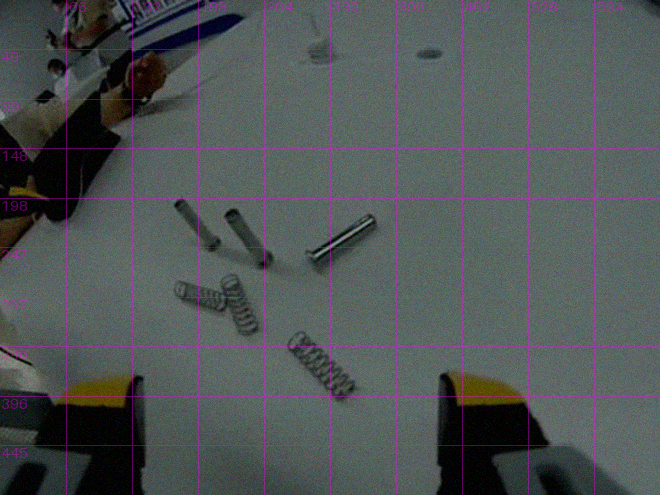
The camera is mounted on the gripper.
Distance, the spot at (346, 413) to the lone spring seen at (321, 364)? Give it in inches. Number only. 1.3
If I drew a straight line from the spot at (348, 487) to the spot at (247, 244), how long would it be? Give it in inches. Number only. 7.2
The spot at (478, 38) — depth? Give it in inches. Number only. 16.4
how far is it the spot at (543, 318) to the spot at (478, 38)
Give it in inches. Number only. 17.0
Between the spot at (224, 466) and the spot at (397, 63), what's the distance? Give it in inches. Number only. 19.1
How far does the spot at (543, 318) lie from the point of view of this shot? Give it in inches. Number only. 7.2
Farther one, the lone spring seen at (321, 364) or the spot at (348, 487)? lone spring seen at (321, 364)
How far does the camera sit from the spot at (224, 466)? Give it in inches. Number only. 7.2
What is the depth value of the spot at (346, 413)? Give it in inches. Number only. 7.4
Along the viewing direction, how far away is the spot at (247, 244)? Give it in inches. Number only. 10.0
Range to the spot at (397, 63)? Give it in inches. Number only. 16.6
